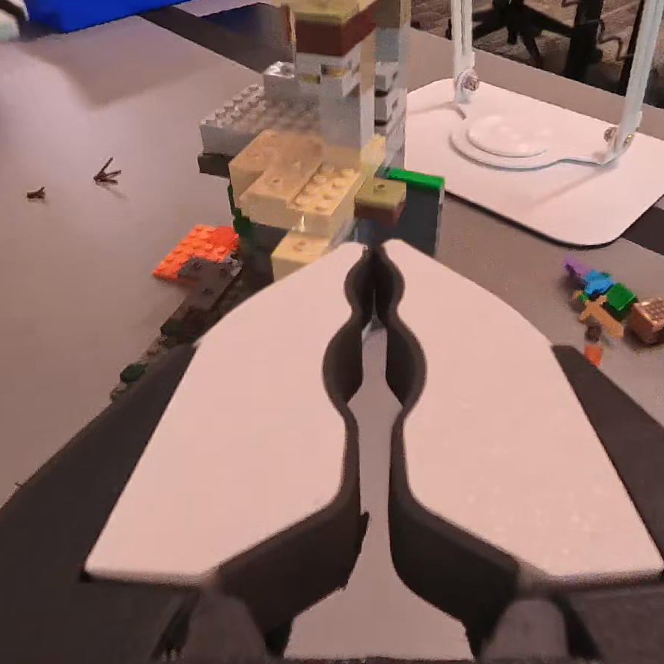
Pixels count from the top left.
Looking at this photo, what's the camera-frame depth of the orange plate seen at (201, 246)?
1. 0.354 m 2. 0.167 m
1.
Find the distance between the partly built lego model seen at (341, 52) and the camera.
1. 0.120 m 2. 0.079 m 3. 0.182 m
3.
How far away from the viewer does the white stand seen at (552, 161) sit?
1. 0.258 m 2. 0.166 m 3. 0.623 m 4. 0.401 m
4.
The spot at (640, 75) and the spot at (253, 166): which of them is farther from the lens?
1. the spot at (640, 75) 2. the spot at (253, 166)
1.
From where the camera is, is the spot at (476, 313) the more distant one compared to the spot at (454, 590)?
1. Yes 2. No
1.
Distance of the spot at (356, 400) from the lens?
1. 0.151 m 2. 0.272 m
2.
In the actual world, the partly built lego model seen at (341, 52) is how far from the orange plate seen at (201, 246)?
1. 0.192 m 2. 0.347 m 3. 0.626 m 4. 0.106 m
1.
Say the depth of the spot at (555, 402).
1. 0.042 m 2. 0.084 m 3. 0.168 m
2.
